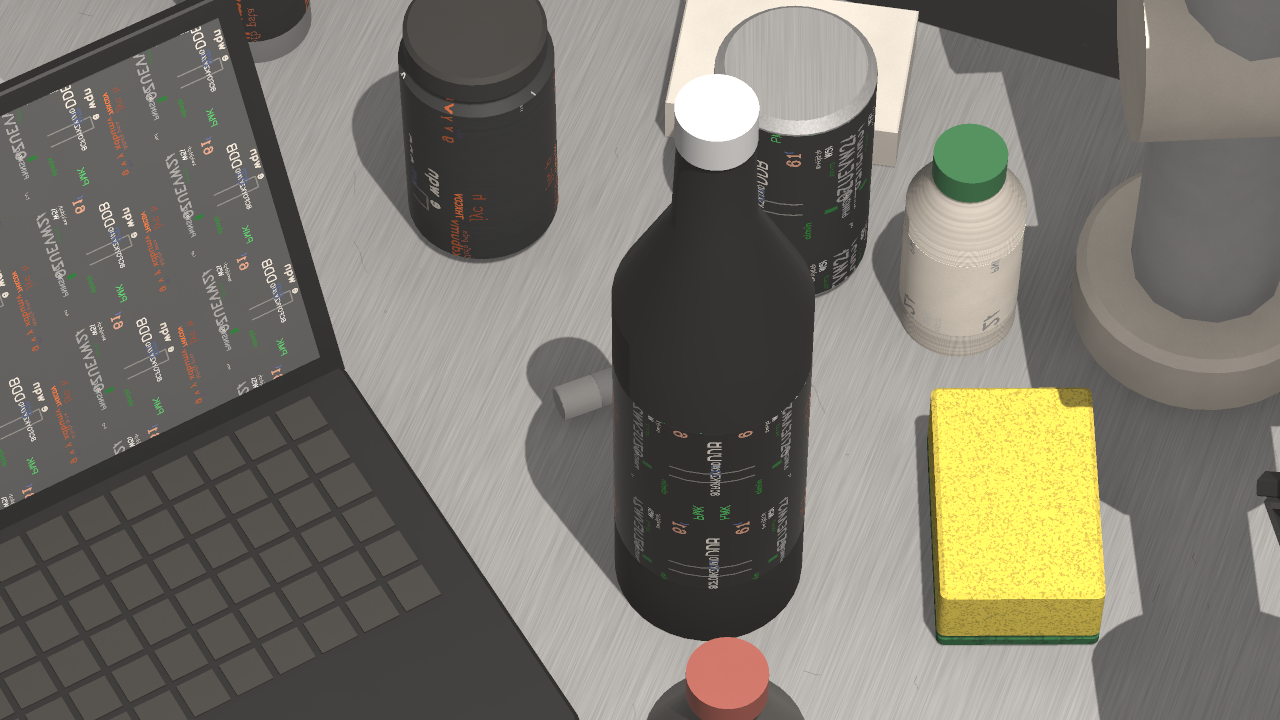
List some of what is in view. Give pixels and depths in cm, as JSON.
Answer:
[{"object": "sponge", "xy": [1015, 516], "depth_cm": 186.2}, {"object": "jar", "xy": [479, 124], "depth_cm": 189.6}]

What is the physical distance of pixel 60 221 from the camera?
183.9 centimetres

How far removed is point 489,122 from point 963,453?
0.767 ft

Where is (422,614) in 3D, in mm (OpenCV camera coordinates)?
(-87, 102, 1867)

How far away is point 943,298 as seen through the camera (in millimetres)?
1919

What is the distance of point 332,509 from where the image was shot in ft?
6.22

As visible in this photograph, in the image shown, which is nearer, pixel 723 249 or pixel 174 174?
pixel 723 249

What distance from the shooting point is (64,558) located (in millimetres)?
1882

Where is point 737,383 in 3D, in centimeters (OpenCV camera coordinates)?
(3.6, 0.9, 172.4)

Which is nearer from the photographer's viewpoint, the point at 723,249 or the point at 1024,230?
the point at 723,249

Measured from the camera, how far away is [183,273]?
6.158ft

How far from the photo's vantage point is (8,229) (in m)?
1.83

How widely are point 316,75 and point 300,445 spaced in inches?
7.94

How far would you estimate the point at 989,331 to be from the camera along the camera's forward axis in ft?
6.37

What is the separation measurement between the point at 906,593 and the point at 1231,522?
13.8 cm

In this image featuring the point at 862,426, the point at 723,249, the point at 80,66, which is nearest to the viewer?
the point at 723,249

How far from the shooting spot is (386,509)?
1.90 metres

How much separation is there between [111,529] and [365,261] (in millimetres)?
172
